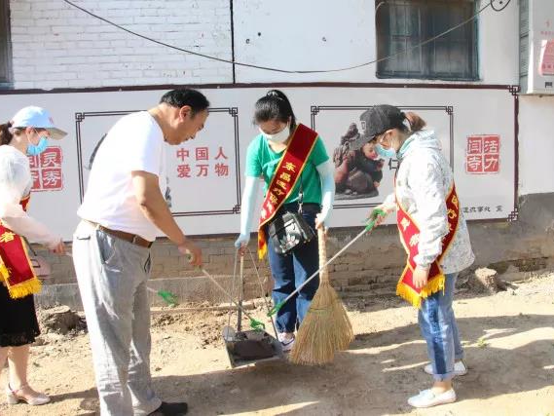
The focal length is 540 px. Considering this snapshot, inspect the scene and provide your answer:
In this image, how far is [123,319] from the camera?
9.01ft

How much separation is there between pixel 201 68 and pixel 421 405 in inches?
138

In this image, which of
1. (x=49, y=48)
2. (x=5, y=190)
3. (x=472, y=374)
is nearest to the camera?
(x=5, y=190)

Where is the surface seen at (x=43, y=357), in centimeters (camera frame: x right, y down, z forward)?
(-183, 116, 426)

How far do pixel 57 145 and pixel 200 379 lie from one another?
8.61 feet

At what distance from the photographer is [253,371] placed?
377 cm

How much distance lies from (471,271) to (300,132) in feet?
9.81

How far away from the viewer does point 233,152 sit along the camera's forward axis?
5.17 meters

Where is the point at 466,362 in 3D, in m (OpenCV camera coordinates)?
(1.32, 1.07, 3.72)

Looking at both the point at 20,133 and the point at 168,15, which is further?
the point at 168,15

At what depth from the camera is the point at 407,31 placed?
5.65m

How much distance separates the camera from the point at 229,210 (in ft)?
17.1

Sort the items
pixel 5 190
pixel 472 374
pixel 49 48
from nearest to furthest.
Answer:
pixel 5 190, pixel 472 374, pixel 49 48

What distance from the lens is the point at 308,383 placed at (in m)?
3.55

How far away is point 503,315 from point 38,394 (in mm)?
3737

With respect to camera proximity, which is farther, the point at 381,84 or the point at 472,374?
the point at 381,84

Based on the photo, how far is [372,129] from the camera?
3.03 metres

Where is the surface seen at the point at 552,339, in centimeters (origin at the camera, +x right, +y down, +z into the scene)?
(208, 99, 404)

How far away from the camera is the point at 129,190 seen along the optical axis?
2.64 meters

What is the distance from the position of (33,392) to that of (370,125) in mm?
2682

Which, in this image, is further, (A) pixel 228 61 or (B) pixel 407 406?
(A) pixel 228 61

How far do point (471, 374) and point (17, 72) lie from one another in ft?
14.9

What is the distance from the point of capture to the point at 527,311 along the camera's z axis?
4810mm
